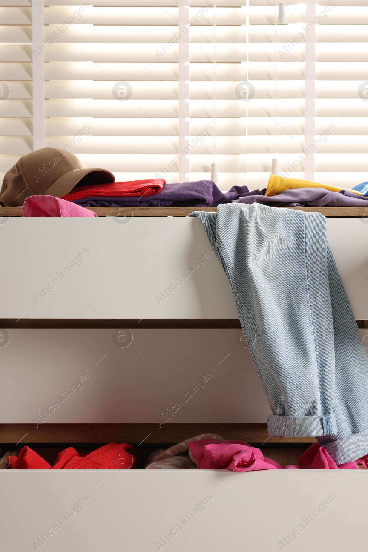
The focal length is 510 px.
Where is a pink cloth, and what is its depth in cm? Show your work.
Location: (256, 458)
Edge pixels: (191, 454), (367, 465)
Apparent size = √((367 − 191)² + (465 − 454)²) = 176 px
True size ≈ 34.8 cm
Distance from the camera = focal length × true size / apparent size = 510 × 34.8 / 176 = 100.8 cm
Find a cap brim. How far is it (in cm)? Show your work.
Location: (75, 178)
Edge pixels: (43, 192), (111, 173)
Apparent size = √((111 − 43)² + (192 − 173)²) = 71 px
True size ≈ 18.7 cm
Distance from the camera = focal length × true size / apparent size = 510 × 18.7 / 71 = 134.3 cm
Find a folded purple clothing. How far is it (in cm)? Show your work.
Location: (173, 196)
Edge pixels: (73, 201), (256, 191)
Apparent size = √((256 − 73)² + (201 − 191)²) = 183 px
True size ≈ 49.3 cm
Distance from the camera = focal length × true size / apparent size = 510 × 49.3 / 183 = 137.4 cm
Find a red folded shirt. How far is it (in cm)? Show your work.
Location: (78, 461)
Edge pixels: (7, 462), (134, 457)
Apparent size = √((134 − 7)² + (462 − 457)²) = 127 px
True size ≈ 28.9 cm
Distance from the camera = focal length × true size / apparent size = 510 × 28.9 / 127 = 116.1 cm
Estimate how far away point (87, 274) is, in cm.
96.4
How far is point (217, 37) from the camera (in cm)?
175.7
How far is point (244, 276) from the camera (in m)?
0.97
